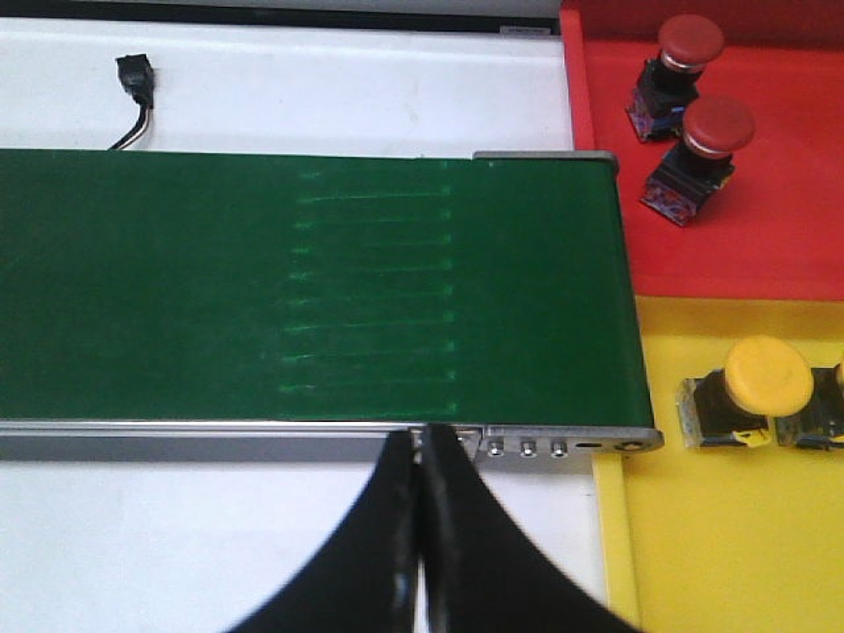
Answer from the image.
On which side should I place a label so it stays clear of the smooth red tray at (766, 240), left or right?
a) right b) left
b)
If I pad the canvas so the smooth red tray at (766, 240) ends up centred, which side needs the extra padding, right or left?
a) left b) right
b)
